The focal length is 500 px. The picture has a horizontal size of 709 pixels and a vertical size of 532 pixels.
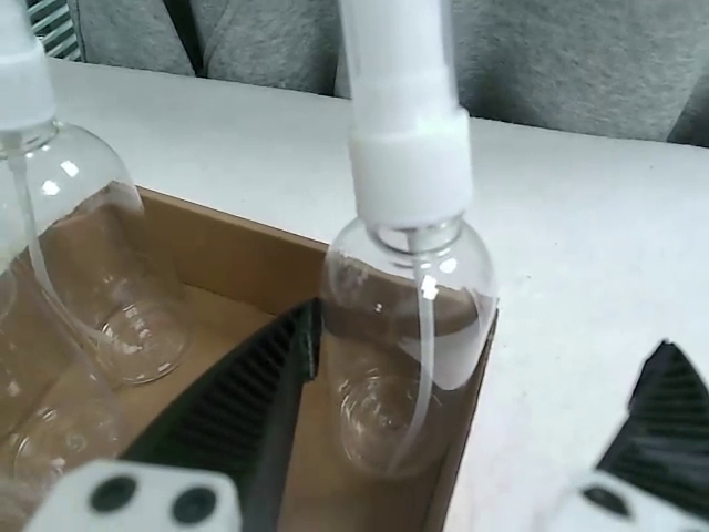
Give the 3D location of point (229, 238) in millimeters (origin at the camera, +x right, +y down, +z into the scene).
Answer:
(-51, -10, 186)

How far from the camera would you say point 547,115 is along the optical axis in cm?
31.2

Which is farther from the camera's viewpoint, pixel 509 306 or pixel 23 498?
pixel 509 306

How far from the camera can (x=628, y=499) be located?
7.0 cm

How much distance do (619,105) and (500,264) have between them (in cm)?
13.1

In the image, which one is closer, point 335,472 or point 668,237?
point 335,472

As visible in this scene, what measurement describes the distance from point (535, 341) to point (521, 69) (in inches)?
6.73

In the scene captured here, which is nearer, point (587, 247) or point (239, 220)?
point (239, 220)

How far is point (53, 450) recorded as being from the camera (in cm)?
17.2

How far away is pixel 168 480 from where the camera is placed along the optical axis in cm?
7.5

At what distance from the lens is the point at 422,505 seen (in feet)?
0.55

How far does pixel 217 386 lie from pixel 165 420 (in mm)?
13

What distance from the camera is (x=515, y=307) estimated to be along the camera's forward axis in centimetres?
22.7

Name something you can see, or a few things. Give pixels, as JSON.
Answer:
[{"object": "capped bottle", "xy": [410, 321]}]

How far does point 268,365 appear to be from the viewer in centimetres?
10.9

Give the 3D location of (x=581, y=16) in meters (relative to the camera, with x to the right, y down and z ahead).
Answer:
(0.112, -0.131, 0.263)

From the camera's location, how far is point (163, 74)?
375 millimetres

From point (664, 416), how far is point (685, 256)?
0.20m
